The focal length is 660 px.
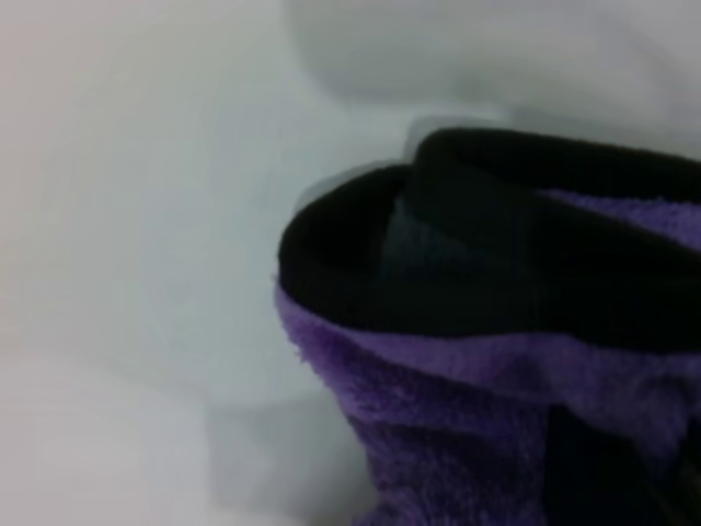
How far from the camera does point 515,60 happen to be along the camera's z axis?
0.344 feet

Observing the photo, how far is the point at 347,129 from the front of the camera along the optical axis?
108 mm

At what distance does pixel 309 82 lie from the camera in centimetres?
10.6

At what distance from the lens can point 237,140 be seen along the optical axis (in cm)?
10.9

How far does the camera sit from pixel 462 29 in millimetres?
104

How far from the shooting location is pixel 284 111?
0.353 ft
